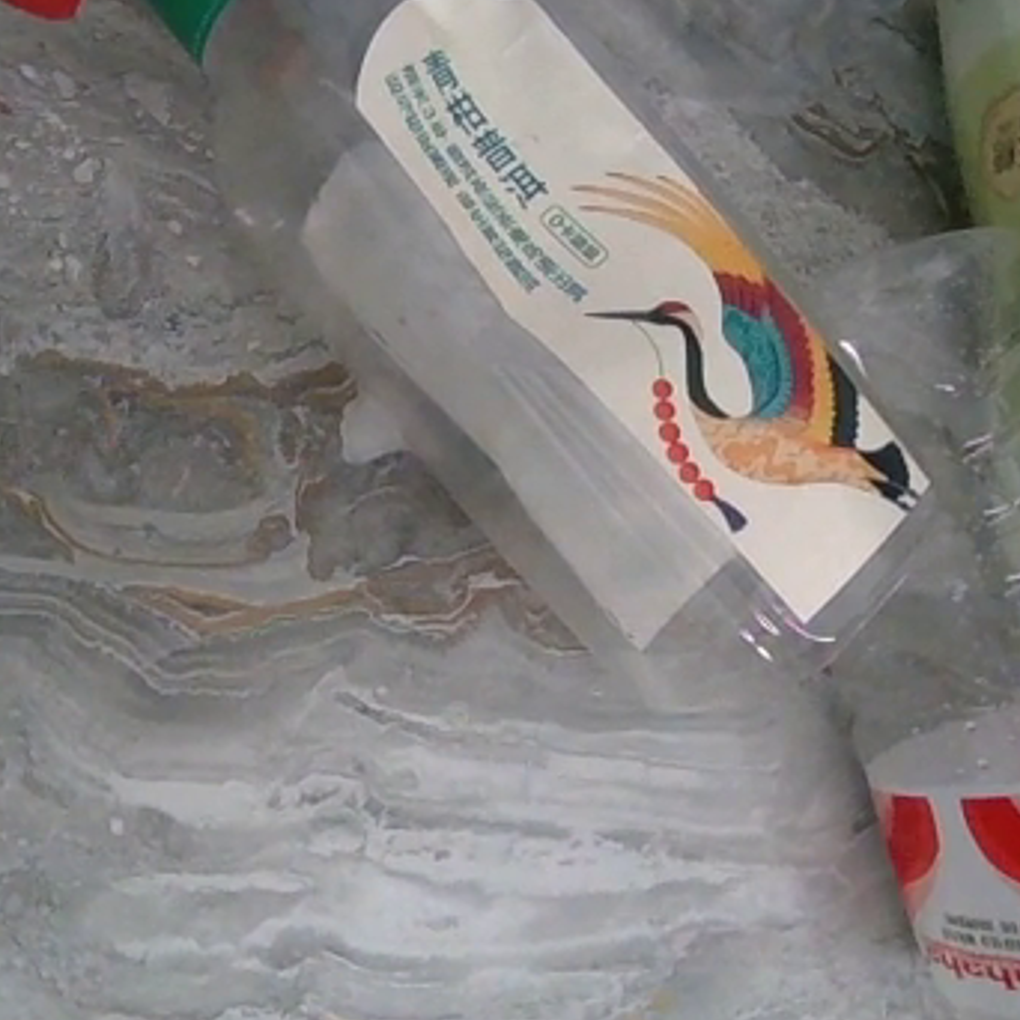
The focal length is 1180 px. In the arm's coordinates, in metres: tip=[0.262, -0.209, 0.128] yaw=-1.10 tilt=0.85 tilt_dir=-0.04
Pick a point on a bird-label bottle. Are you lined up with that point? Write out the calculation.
Bird-label bottle: at (517, 257)
Spot straight below the gripper: (117, 898)
Error right in the picture ≈ 0.043 m
Error up in the picture ≈ 0.099 m
Picture right, in the arm's axes = (cos(yaw), sin(yaw)) = (cos(-1.10), sin(-1.10)) = (0.454, -0.891)
Picture up, in the arm's axes = (-sin(yaw), cos(yaw)) = (0.891, 0.454)
Move = error right · picture right + error up · picture up = 0.043 · (0.454, -0.891) + 0.099 · (0.891, 0.454) = (0.108, 0.007) m
Goal = tip + move = (0.262, -0.209) + (0.108, 0.007) = (0.370, -0.202) m
Distance to move = √(0.108² + 0.007²) = 0.108 m
Lined up (within 0.02 m)? 0.108 ≥ 0.02, so no
